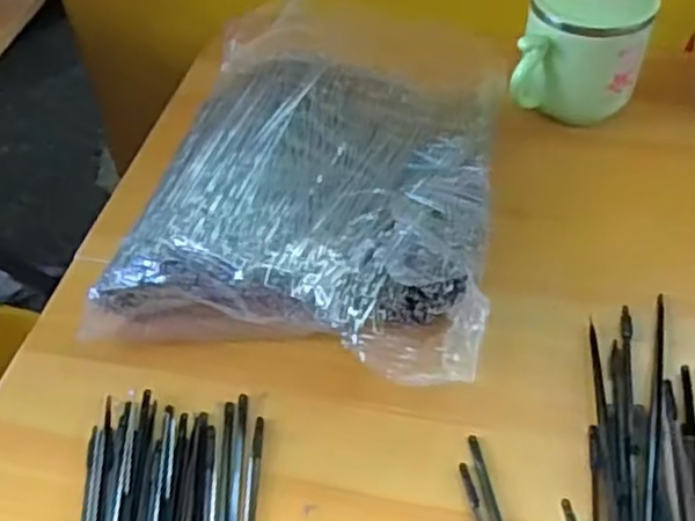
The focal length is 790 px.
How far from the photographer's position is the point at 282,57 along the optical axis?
0.505 m

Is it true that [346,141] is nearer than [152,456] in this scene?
No

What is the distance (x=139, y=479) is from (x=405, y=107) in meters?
0.266

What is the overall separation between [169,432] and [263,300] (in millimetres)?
83

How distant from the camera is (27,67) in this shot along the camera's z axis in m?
1.673

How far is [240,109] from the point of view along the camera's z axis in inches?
18.74

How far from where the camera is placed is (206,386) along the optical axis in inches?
16.36

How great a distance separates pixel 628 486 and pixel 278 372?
0.181 meters

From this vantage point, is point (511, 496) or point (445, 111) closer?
point (511, 496)

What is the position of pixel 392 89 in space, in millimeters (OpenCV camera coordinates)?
(28, -107, 498)

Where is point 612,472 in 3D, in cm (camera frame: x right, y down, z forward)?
(12.5, 10.1, 37.4)

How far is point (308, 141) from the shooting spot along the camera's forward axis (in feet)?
1.506

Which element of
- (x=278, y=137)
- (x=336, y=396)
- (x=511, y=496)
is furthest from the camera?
(x=278, y=137)

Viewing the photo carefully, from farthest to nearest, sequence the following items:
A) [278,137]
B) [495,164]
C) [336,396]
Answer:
[495,164]
[278,137]
[336,396]

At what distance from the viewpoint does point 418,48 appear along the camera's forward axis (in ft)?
1.757

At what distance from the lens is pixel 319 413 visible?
40.6 cm

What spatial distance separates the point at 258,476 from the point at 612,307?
21.6 centimetres

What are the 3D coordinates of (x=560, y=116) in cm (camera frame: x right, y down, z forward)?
(14.8, -10.1, 55.8)

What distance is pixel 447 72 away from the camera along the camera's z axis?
52.3 centimetres

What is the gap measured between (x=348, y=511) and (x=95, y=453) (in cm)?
13.0

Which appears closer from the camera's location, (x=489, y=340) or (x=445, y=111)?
(x=489, y=340)

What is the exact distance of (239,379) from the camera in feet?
1.373

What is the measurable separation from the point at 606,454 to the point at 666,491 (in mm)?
31
